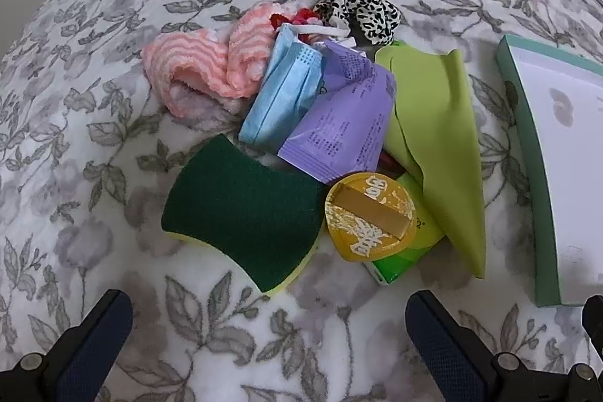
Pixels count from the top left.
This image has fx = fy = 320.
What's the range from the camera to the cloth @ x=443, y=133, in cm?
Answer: ~19.1 cm
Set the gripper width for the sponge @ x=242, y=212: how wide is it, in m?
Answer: ~0.059 m
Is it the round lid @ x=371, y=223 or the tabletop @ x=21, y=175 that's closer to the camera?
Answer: the round lid
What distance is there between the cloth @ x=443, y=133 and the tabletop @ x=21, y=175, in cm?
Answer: ~40.3 cm
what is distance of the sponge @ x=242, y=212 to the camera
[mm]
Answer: ~186 mm
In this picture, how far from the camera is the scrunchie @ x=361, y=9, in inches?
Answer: ~8.7 in
